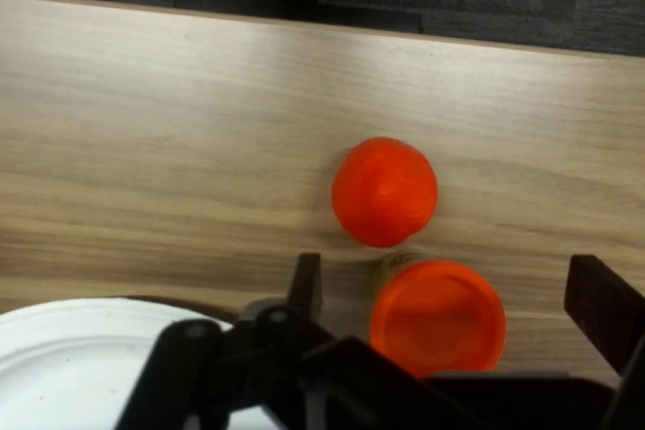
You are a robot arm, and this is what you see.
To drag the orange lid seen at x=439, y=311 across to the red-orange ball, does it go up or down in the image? Up.
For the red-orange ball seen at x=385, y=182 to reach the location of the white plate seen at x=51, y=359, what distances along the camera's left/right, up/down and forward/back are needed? Left: 144 mm / down: 75 mm / forward: 34 mm.
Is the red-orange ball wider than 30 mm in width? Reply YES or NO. YES.
